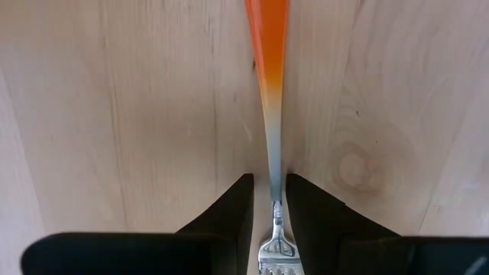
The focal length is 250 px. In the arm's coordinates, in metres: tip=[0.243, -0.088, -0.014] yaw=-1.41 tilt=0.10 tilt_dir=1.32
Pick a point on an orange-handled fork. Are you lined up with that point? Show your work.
Orange-handled fork: at (273, 153)
Where the gripper would land: (269, 183)
Offset right in the picture ≈ 0.001 m
Offset up in the picture ≈ 0.016 m
Picture right, in the arm's axes = (cos(yaw), sin(yaw)) = (cos(-1.41), sin(-1.41)) = (0.160, -0.987)
Picture up, in the arm's axes = (-sin(yaw), cos(yaw)) = (0.987, 0.160)
Move = offset right × picture right + offset up × picture up = 0.001 × (0.160, -0.987) + 0.016 × (0.987, 0.160) = (0.016, 0.002) m
Target = tip + move = (0.243, -0.088) + (0.016, 0.002) = (0.259, -0.086) m
Length of the move = √(0.016² + 0.002²) = 0.016 m
Lined up (within 0.02 m)? 0.016 < 0.02, so yes
